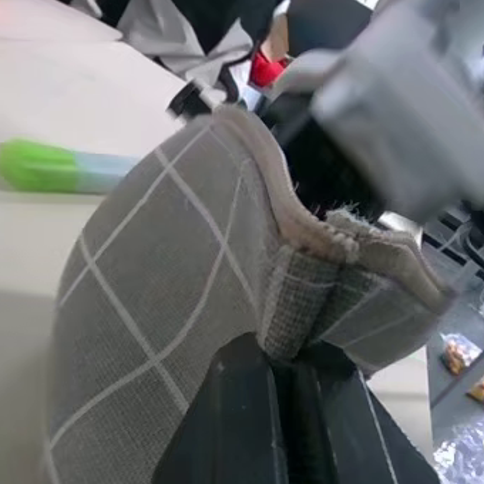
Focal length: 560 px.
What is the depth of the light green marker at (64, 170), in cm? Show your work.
Real span ≈ 2.3 cm
Opposite edges: (61, 191), (68, 149)
Span in the image = √((68 − 61)² + (191 − 149)²) = 43 px
Depth = focal length × real span / span in the image = 560 × 2.3 / 43 = 30.0 cm
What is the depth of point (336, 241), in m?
0.074
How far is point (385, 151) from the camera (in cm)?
15.0
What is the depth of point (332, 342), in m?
0.089
